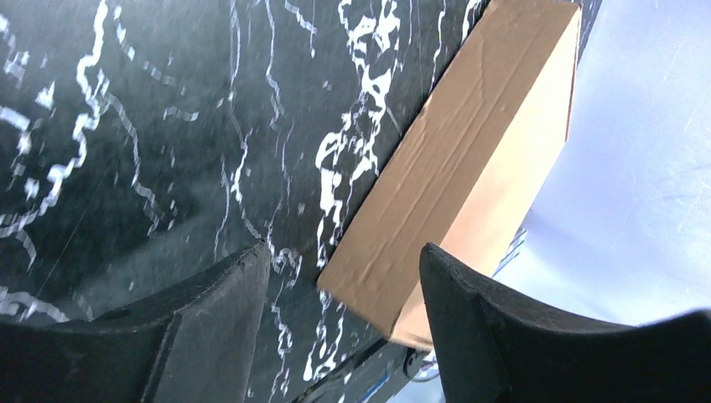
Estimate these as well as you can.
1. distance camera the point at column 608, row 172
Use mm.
588 mm
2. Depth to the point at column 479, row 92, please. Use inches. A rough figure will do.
10 in
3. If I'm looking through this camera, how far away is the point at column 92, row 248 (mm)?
132 mm
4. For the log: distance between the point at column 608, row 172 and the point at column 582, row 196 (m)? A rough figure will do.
0.06 m
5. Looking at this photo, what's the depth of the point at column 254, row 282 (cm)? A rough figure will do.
13 cm
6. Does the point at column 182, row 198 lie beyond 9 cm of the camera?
yes
